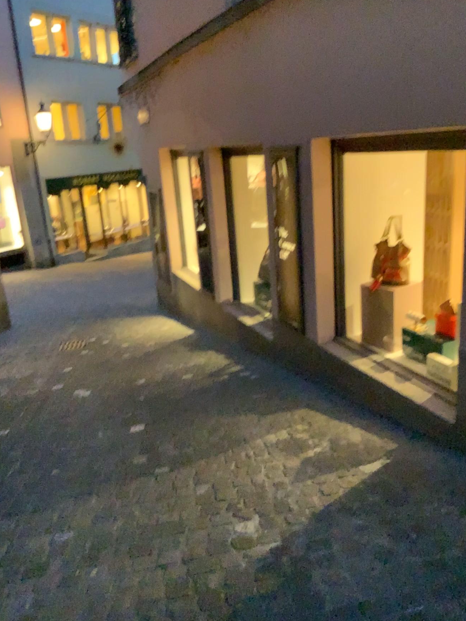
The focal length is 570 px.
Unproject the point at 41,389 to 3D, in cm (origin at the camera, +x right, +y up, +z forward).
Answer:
(-167, -69, 499)

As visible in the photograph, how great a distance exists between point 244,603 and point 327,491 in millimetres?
848

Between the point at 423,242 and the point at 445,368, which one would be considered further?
the point at 423,242

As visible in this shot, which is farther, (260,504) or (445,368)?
(445,368)

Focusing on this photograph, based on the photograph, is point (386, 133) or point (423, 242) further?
point (423, 242)

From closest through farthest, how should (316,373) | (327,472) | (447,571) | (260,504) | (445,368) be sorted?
1. (447,571)
2. (260,504)
3. (327,472)
4. (445,368)
5. (316,373)

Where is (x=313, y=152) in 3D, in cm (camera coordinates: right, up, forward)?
(56, 110, 392)

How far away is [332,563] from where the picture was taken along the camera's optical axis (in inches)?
83.6

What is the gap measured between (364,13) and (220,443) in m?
2.58

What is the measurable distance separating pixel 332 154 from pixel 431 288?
1418 mm

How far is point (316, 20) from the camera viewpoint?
3.60m

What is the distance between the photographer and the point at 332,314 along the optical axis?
169 inches

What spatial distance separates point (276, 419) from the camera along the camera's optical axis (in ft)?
12.1

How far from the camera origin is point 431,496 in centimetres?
251

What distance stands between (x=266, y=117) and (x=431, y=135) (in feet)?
6.22

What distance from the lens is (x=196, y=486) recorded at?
9.49 feet

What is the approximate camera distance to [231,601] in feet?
6.47

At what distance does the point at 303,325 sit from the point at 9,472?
230 centimetres

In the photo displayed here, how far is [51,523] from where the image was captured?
2713 millimetres

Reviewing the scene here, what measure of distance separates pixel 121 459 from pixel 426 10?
2.85m

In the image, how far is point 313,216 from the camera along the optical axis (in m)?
4.07

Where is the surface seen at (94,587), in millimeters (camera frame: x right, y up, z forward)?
(-520, -1043, 2166)

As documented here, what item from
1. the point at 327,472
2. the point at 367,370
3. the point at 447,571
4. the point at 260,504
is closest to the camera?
the point at 447,571
